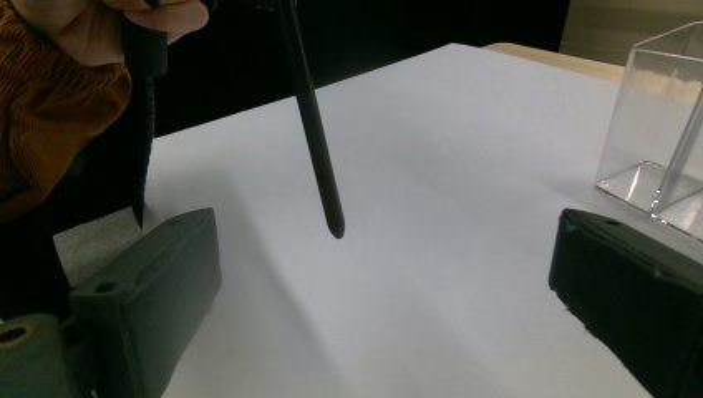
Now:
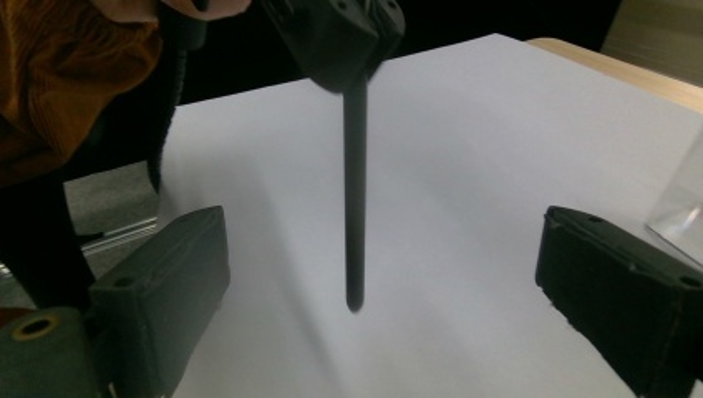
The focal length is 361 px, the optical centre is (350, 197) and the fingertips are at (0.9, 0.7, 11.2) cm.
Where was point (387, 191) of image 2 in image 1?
[361, 188]
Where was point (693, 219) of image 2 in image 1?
[638, 177]
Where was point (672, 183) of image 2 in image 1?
[607, 144]
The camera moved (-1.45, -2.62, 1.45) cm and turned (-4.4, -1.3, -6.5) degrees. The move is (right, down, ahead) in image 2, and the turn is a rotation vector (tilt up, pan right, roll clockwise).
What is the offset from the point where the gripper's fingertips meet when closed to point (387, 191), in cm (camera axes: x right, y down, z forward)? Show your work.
Same point in image 1: (361, 188)
Lens distortion: small
With the camera's turn undone = (361, 188) rotated by (4.4, 1.3, 6.5) degrees = (372, 162)
Disparity in y = 162 - 191 = -29 px
Pixels from centre = 162 - 197 = -35 px
Depth = (focal length * move down - pixels from centre * move ahead) / disparity = (361 * (-2.62) - (-35) * 1.45) / (-29) = (-945.82 - (-50.75)) / (-29) = -895.07 / (-29) = 30.9 cm
Right of the camera = (x - centre x) * depth / focal length = (387 - 350) * 30.9 / 361 = 3.2 cm
Down from the camera = (y - centre y) * depth / focal length = (191 - 197) * 30.9 / 361 = -0.5 cm
From the fingertips = (right, down, depth) - fingertips = (3.2, -0.5, 30.9) - (0.9, 0.7, 11.2) = (2.3, -1.2, 19.7) cm
Between the fingers? no
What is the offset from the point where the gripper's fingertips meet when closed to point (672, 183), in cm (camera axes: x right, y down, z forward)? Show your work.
Same point in image 1: (607, 144)
Lens distortion: small
With the camera's turn undone = (607, 144) rotated by (4.4, 1.3, 6.5) degrees = (629, 145)
Disparity in x = 629 - 672 = -43 px
Pixels from centre = 629 - 350 = 279 px
Depth = (focal length * move right - pixels from centre * move ahead) / disparity = (361 * (-1.45) - 279 * 1.45) / (-43) = (-523.45 - 404.55) / (-43) = -928 / (-43) = 21.6 cm
Right of the camera = (x - centre x) * depth / focal length = (672 - 350) * 21.6 / 361 = 19.3 cm
Down from the camera = (y - centre y) * depth / focal length = (183 - 197) * 21.6 / 361 = -0.8 cm
From the fingertips = (right, down, depth) - fingertips = (19.3, -0.8, 21.6) - (0.9, 0.7, 11.2) = (18.4, -1.5, 10.4) cm
Between the fingers? no
